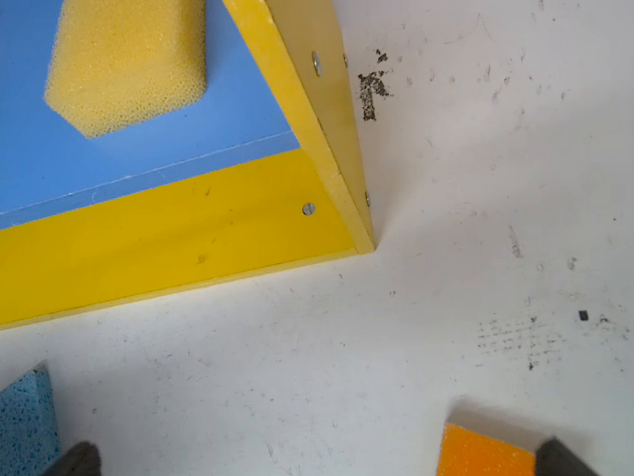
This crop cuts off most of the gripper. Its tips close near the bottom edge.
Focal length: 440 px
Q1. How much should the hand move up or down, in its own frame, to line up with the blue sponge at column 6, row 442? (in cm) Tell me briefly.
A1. You'd move 18.9 centimetres down.

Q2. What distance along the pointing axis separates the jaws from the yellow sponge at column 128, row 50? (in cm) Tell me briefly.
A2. Looks like 14.1 centimetres.

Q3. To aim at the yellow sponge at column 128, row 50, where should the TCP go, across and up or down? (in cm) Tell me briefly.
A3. Roughly 8.6 centimetres to the left and 6.2 centimetres up.

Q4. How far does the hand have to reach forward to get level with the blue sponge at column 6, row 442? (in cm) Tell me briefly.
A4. Something like 14.9 centimetres.

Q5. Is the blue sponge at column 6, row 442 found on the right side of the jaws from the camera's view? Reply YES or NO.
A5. NO.

